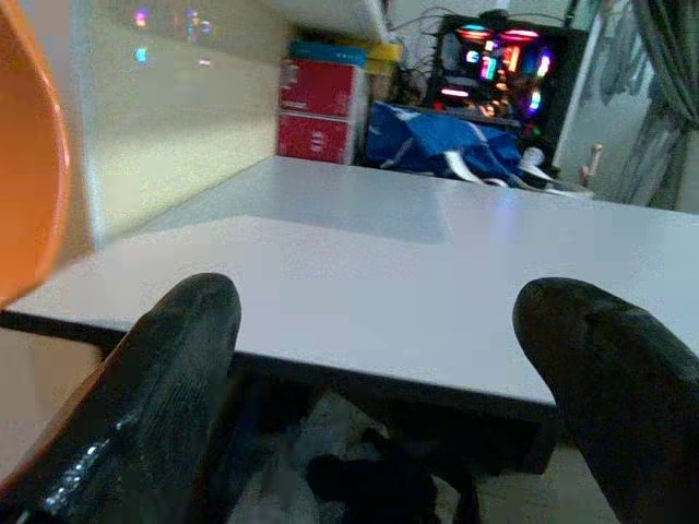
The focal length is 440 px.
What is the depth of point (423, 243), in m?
0.48
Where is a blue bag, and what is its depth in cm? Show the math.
Position in the image: (437, 146)
Opposite edges: (367, 133), (521, 157)
Span in the image = √((521 - 367)² + (157 - 133)²) = 156 px
Actual span ≈ 37.6 cm
Distance = focal length · actual span / span in the image = 440 · 37.6 / 156 = 106.1 cm
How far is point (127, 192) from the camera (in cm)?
43.6
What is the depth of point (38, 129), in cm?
18.6
